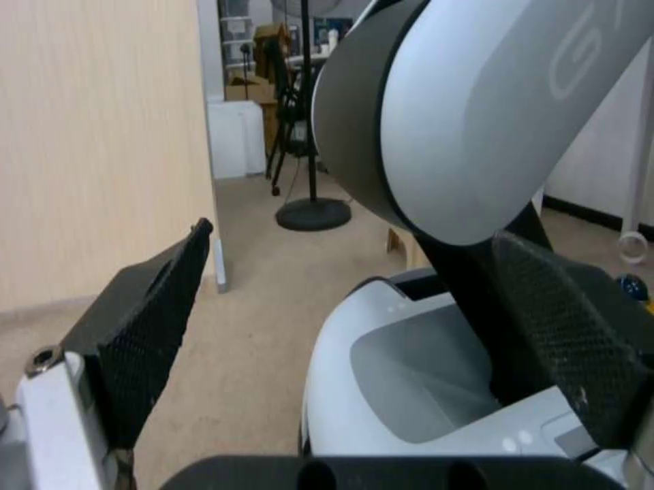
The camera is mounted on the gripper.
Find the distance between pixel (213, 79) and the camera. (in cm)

339.3

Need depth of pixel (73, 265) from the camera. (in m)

1.072

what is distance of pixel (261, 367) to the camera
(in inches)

31.5

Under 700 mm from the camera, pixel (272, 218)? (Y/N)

N

